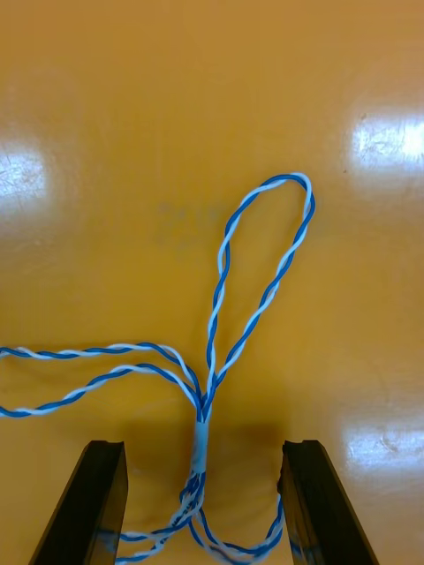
Figure out whether the spot at (x=326, y=525) or the spot at (x=170, y=270) is nearer the camera. spot at (x=326, y=525)
Figure out whether the spot at (x=345, y=407) or the spot at (x=390, y=48) is nearer the camera. spot at (x=390, y=48)
What distance is the spot at (x=139, y=130) from the camera at? Give it in millimetres. 91
Judge whether the spot at (x=352, y=144) lies more than 200 mm away from the camera. (Y/N) N
What's the spatial distance between the spot at (x=170, y=270) and the spot at (x=345, y=407)? Give it in millimetres. 70
What's the length of the vector from the spot at (x=130, y=13) to the spot at (x=326, y=525)? Give it in millimetres. 127
Estimate the distance between the camera and the spot at (x=130, y=13). Give it in millimetres. 85
What is the Euclidean distance between the spot at (x=390, y=48) and the spot at (x=139, y=130)? Give it in millimetres. 67
